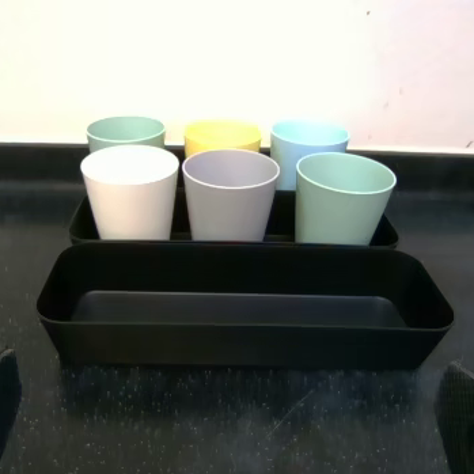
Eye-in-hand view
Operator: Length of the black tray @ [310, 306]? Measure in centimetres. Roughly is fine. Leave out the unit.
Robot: 26
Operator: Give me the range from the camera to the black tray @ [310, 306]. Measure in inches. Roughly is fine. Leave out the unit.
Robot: 13
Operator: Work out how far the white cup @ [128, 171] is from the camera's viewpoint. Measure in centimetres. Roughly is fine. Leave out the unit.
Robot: 36
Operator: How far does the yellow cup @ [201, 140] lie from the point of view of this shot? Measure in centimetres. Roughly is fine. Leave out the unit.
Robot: 38
